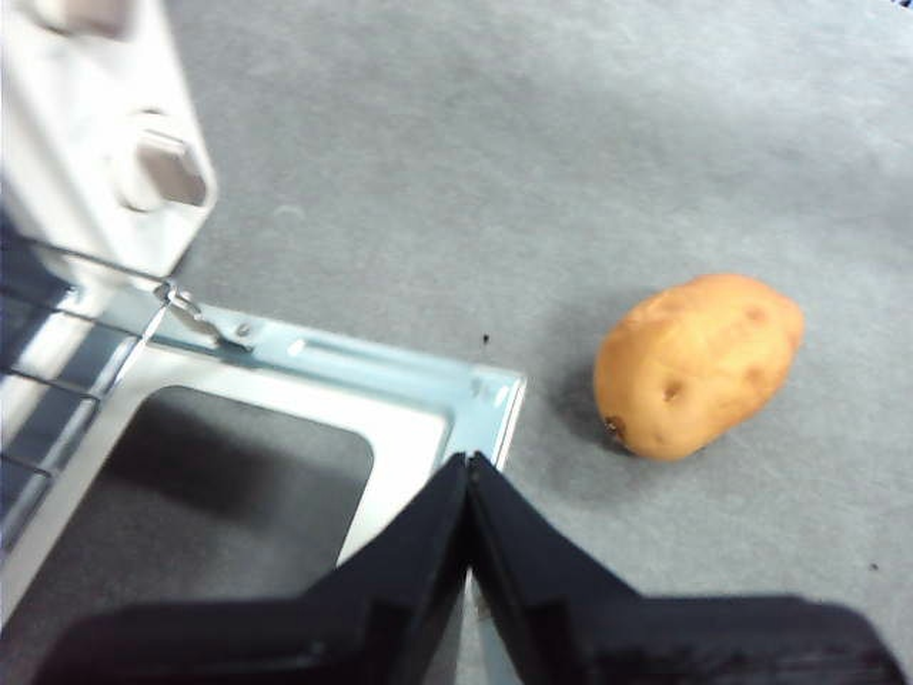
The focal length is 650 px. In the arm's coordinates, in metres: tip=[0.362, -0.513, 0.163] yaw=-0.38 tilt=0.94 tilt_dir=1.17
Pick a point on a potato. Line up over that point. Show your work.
Potato: pixel (699, 366)
Going straight down, the gripper lands at: (460, 633)
Error right in the picture ≈ 0.089 m
Error up in the picture ≈ 0.084 m
Picture right, in the arm's axes = (cos(yaw), sin(yaw)) = (cos(-0.38), sin(-0.38)) = (0.929, -0.371)
Picture up, in the arm's axes = (-sin(yaw), cos(yaw)) = (0.371, 0.929)
Move = error right × picture right + error up × picture up = 0.089 × (0.929, -0.371) + 0.084 × (0.371, 0.929) = (0.114, 0.045) m
New position = tip + move = (0.362, -0.513) + (0.114, 0.045) = (0.476, -0.468) m
Distance to move = √(0.114² + 0.045²) = 0.123 m
Lined up before the move (within 0.02 m)? 0.123 ≥ 0.02, so no
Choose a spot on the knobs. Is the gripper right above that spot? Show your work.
Knobs: pixel (164, 170)
Going straight down, the gripper lands at: (460, 633)
Error right in the picture ≈ -0.109 m
Error up in the picture ≈ 0.141 m
Picture right, in the arm's axes = (cos(yaw), sin(yaw)) = (cos(-0.38), sin(-0.38)) = (0.929, -0.371)
Picture up, in the arm's axes = (-sin(yaw), cos(yaw)) = (0.371, 0.929)
Move = error right × picture right + error up × picture up = -0.109 × (0.929, -0.371) + 0.141 × (0.371, 0.929) = (-0.049, 0.171) m
New position = tip + move = (0.362, -0.513) + (-0.049, 0.171) = (0.313, -0.342) m
Distance to move = √((-0.049)² + 0.171²) = 0.178 m
Lined up (within 0.02 m)? 0.178 ≥ 0.02, so no
